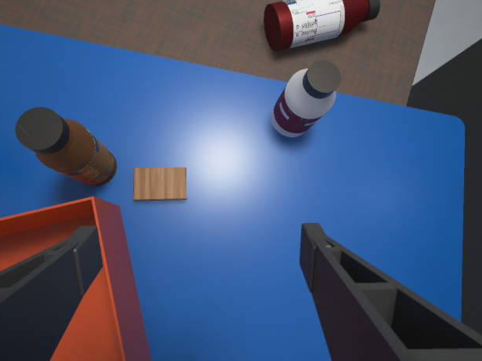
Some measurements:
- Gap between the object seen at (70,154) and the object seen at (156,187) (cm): 1.9
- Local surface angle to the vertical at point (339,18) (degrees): 48
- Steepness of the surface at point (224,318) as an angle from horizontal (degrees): 0
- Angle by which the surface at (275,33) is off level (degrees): 90
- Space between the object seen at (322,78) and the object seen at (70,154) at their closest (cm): 17.6
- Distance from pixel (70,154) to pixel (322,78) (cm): 21.1
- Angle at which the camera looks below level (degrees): 78
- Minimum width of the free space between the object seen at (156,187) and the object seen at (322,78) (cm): 11.0
